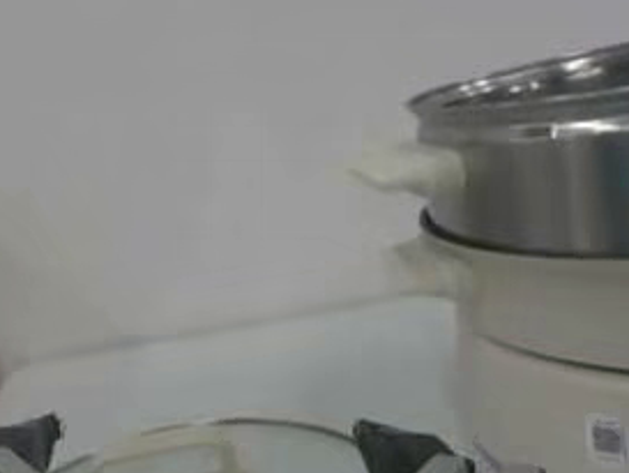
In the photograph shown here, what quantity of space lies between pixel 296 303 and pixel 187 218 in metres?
0.14

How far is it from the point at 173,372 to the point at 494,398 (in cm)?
33.9

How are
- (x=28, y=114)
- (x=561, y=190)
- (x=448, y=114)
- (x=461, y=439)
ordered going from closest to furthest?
(x=561, y=190), (x=448, y=114), (x=461, y=439), (x=28, y=114)

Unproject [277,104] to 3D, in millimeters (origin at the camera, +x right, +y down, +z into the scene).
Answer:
(-40, -130, 757)

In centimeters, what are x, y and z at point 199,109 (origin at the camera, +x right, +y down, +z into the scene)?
(-11.8, -12.7, 75.4)

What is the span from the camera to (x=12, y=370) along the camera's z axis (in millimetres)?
790

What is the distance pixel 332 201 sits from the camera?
0.78 metres

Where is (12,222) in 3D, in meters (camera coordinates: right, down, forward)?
(-0.320, -0.015, 0.762)

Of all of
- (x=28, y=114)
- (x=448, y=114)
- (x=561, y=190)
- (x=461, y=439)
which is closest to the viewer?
(x=561, y=190)

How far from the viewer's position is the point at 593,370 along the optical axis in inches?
15.43

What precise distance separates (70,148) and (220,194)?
0.16 m

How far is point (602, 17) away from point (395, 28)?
0.19 metres

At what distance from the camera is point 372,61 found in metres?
0.76

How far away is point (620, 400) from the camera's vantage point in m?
0.38

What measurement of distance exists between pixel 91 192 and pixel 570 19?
0.49 meters

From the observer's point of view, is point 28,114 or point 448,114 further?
point 28,114

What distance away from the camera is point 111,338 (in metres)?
0.79

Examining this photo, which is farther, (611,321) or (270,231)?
(270,231)

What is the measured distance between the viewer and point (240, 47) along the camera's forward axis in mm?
745

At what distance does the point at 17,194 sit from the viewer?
758 millimetres

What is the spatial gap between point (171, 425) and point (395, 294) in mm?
294

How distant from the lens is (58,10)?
0.73m
